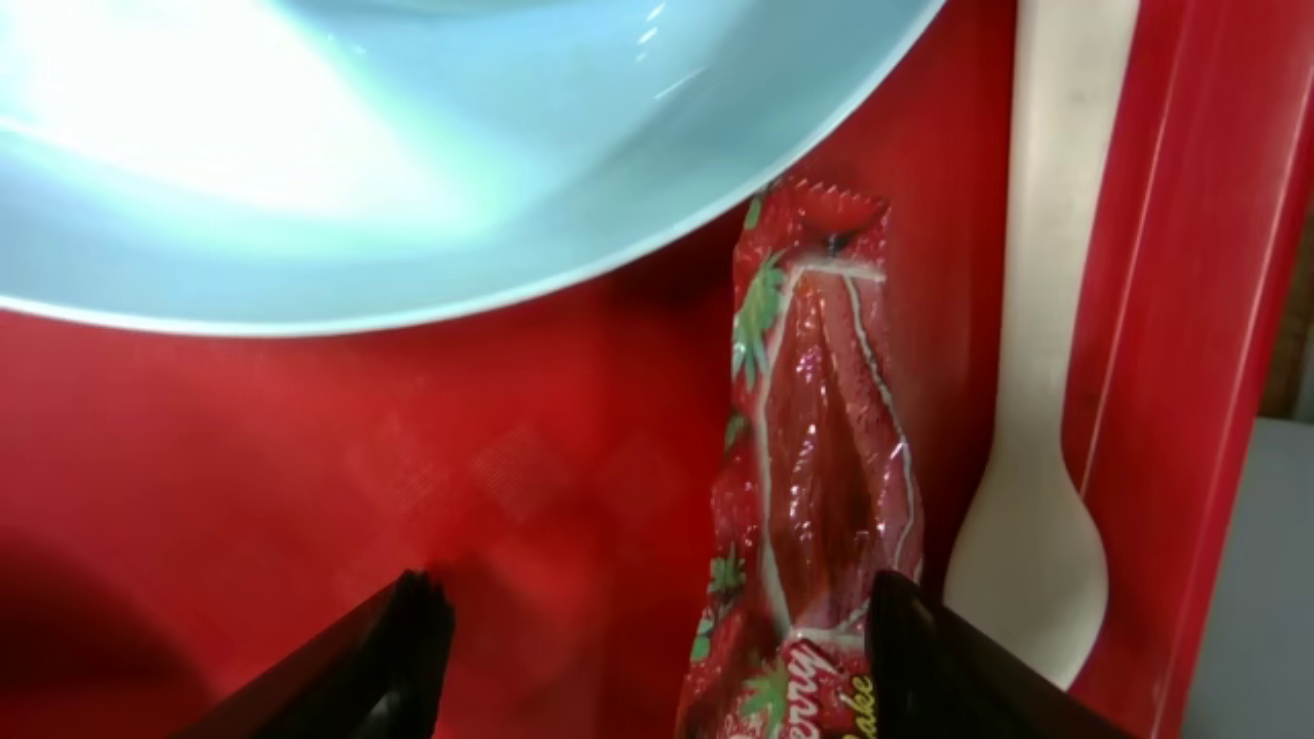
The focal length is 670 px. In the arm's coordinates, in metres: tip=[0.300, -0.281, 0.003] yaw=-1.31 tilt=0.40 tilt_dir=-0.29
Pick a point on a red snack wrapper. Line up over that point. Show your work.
Red snack wrapper: pixel (814, 491)
Where the gripper would land: (638, 580)
Offset right in the picture ≈ 0.025 m
Offset up in the picture ≈ 0.015 m
Picture right, in the arm's axes = (cos(yaw), sin(yaw)) = (cos(-1.31), sin(-1.31)) = (0.258, -0.966)
Picture up, in the arm's axes = (-sin(yaw), cos(yaw)) = (0.966, 0.258)
Move = offset right · picture right + offset up · picture up = 0.025 · (0.258, -0.966) + 0.015 · (0.966, 0.258) = (0.021, -0.020) m
Goal = tip + move = (0.300, -0.281) + (0.021, -0.020) = (0.321, -0.301) m
Distance to move = √(0.021² + (-0.020)²) = 0.029 m
Lined up to begin with (within 0.02 m)? 0.029 ≥ 0.02, so no
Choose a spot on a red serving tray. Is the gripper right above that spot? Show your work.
Red serving tray: pixel (239, 473)
Where the gripper would land: (638, 580)
Offset right in the picture ≈ -0.056 m
Offset up in the picture ≈ 0.020 m
Picture right, in the arm's axes = (cos(yaw), sin(yaw)) = (cos(-1.31), sin(-1.31)) = (0.258, -0.966)
Picture up, in the arm's axes = (-sin(yaw), cos(yaw)) = (0.966, 0.258)
Move = offset right · picture right + offset up · picture up = -0.056 · (0.258, -0.966) + 0.020 · (0.966, 0.258) = (0.005, 0.059) m
Goal = tip + move = (0.300, -0.281) + (0.005, 0.059) = (0.305, -0.222) m
Distance to move = √(0.005² + 0.059²) = 0.059 m
Lined up (within 0.02 m)? 0.059 ≥ 0.02, so no
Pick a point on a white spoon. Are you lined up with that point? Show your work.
White spoon: pixel (1029, 575)
Where the gripper would land: (638, 580)
Offset right in the picture ≈ 0.066 m
Offset up in the picture ≈ -0.002 m
Picture right, in the arm's axes = (cos(yaw), sin(yaw)) = (cos(-1.31), sin(-1.31)) = (0.258, -0.966)
Picture up, in the arm's axes = (-sin(yaw), cos(yaw)) = (0.966, 0.258)
Move = offset right · picture right + offset up · picture up = 0.066 · (0.258, -0.966) + (-0.002) · (0.966, 0.258) = (0.015, -0.064) m
Goal = tip + move = (0.300, -0.281) + (0.015, -0.064) = (0.315, -0.345) m
Distance to move = √(0.015² + (-0.064)²) = 0.066 m
Lined up (within 0.02 m)? 0.066 ≥ 0.02, so no
